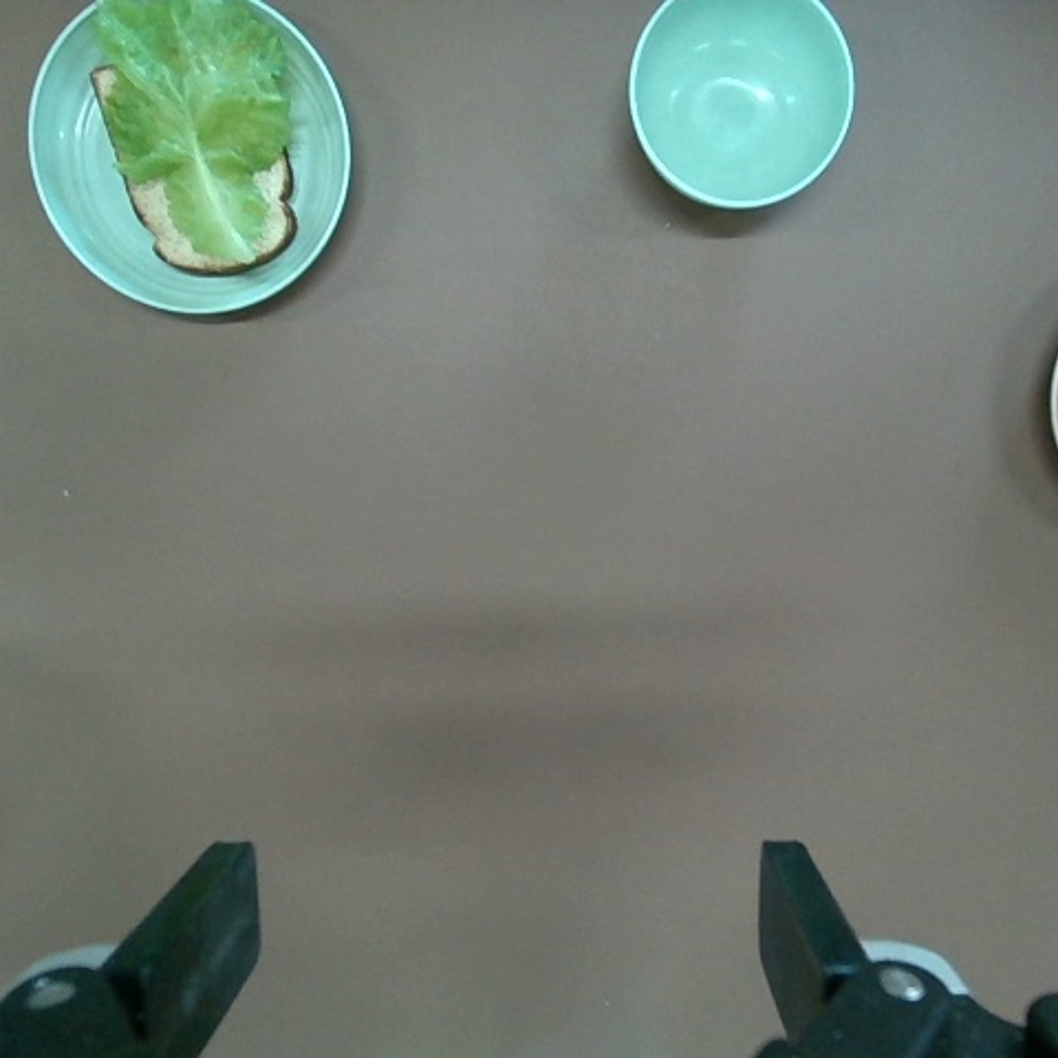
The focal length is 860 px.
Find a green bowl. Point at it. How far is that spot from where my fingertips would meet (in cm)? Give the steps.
Where the fingertips would meet: at (511, 861), depth ~ 16.4 cm
Green bowl: at (741, 82), depth ~ 54.3 cm
Ahead = object depth - fingertip depth = 54.3 - 16.4 = 37.9 cm
Right of the fingertips ~ 12.4 cm
Down from the fingertips ~ -35.4 cm
Distance = sqrt(ahead**2 + right**2 + down**2) = sqrt(37.9**2 + 12.4**2 + (-35.4)**2) = 53.3 cm
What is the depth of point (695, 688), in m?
0.612
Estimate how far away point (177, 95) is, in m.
0.517
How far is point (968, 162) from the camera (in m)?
0.565
